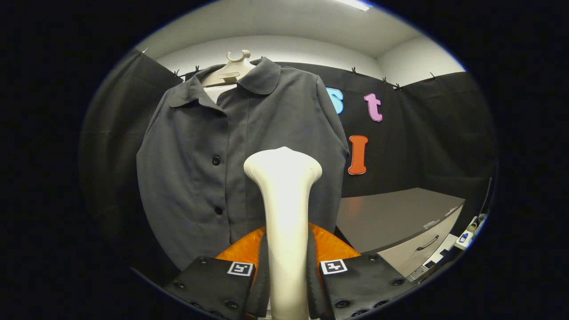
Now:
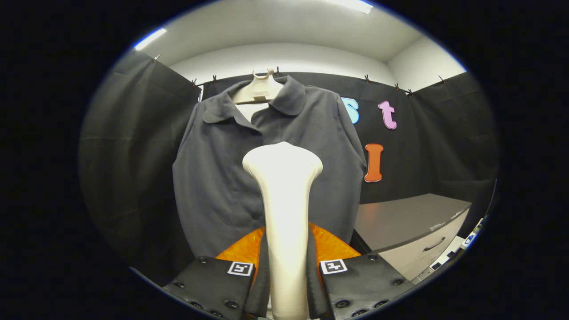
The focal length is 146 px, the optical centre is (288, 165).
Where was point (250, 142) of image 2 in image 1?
[214, 124]
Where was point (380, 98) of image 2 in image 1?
[366, 90]
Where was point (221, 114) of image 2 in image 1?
[187, 97]
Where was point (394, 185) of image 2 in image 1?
[379, 178]
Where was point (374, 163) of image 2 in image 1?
[358, 155]
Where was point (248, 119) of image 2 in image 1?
[213, 100]
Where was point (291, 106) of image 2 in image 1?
[262, 84]
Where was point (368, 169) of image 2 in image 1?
[351, 161]
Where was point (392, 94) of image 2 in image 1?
[379, 87]
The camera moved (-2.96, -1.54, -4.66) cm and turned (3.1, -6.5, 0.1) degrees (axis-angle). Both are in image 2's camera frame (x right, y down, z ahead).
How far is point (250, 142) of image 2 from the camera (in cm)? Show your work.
In image 1: (214, 124)
Lens distortion: too large to triangulate
Depth ≈ 30.1 cm
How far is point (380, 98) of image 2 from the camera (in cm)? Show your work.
In image 1: (366, 90)
Lens distortion: too large to triangulate
Depth ≈ 102.8 cm
